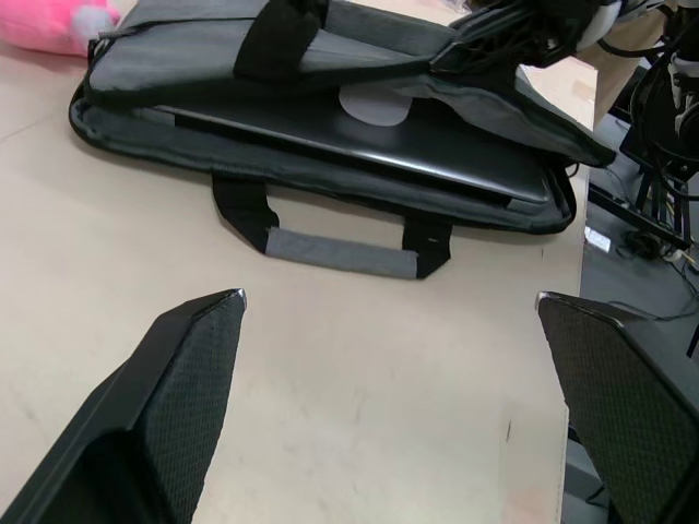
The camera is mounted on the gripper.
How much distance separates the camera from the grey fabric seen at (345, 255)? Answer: 26.5 centimeters.
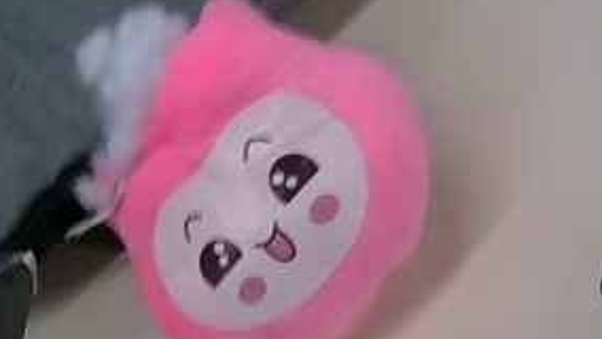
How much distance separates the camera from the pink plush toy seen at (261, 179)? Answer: 20.3 centimeters.
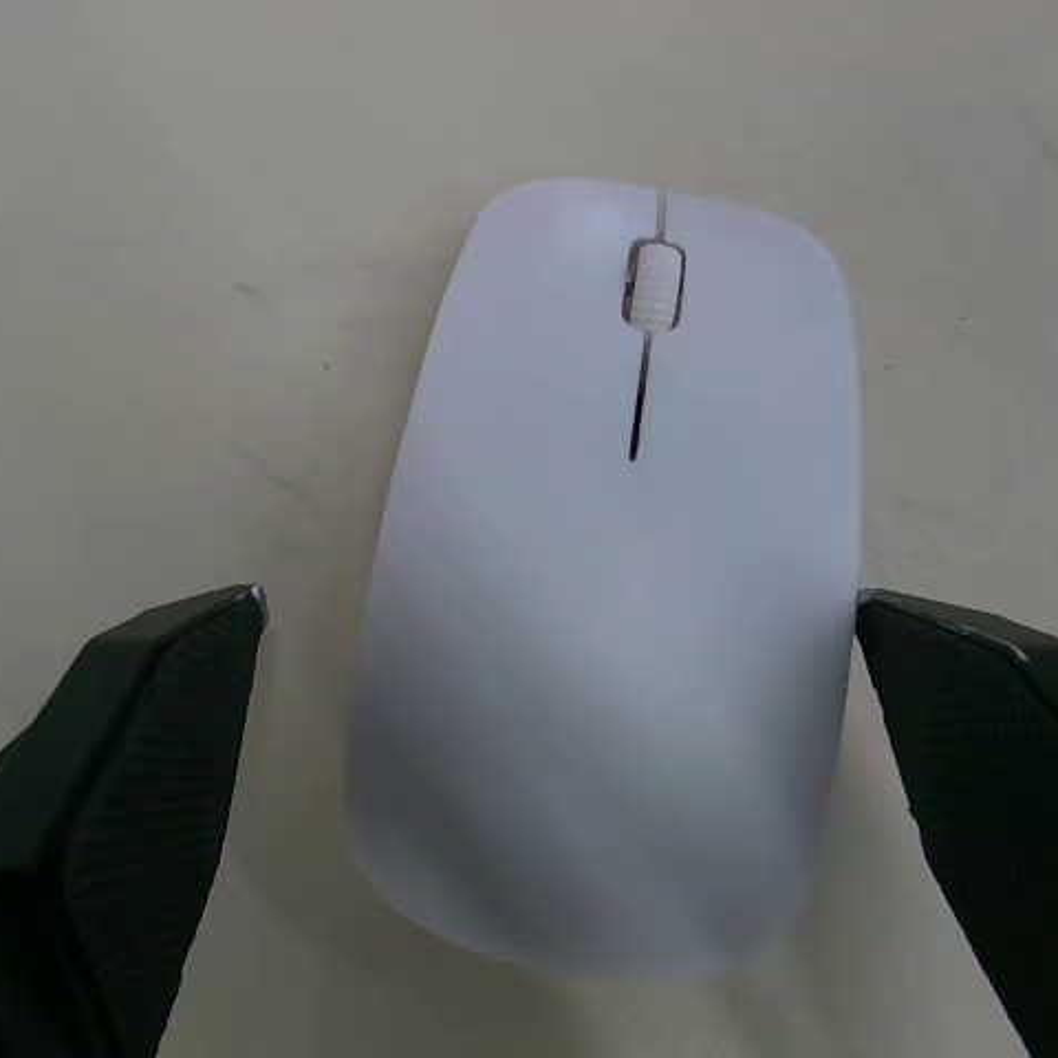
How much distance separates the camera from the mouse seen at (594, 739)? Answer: 8.3 centimeters.
